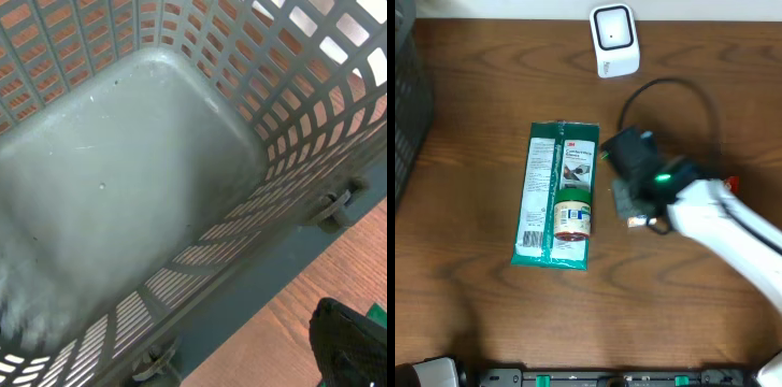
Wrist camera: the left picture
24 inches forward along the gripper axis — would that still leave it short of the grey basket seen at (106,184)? nope
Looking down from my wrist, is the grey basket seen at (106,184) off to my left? yep
